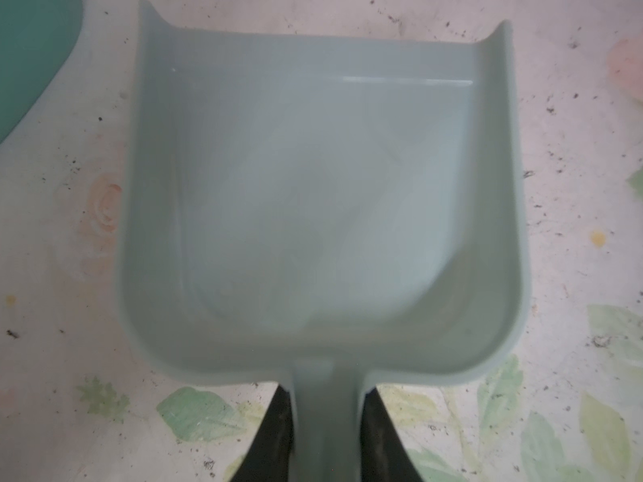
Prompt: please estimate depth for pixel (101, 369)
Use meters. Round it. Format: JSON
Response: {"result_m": 0.17}

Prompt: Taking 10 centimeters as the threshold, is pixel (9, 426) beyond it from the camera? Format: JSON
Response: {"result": true}

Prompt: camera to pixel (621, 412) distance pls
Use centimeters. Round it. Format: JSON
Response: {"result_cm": 14}

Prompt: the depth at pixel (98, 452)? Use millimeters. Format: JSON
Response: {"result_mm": 173}

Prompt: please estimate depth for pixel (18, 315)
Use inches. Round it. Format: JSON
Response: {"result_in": 7}

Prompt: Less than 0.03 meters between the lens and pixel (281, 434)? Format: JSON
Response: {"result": false}

